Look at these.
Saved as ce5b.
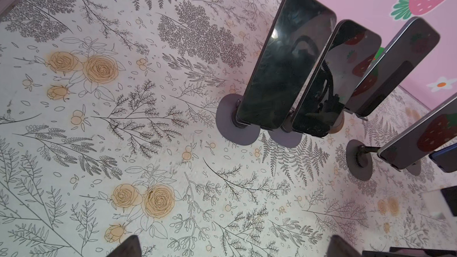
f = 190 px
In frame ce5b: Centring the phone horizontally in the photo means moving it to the left.
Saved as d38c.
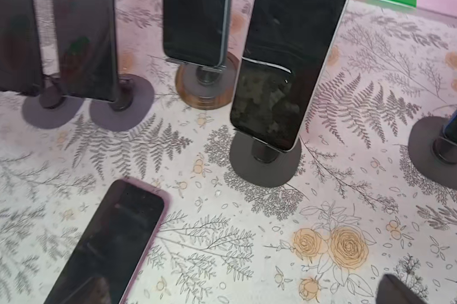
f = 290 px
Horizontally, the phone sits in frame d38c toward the right.
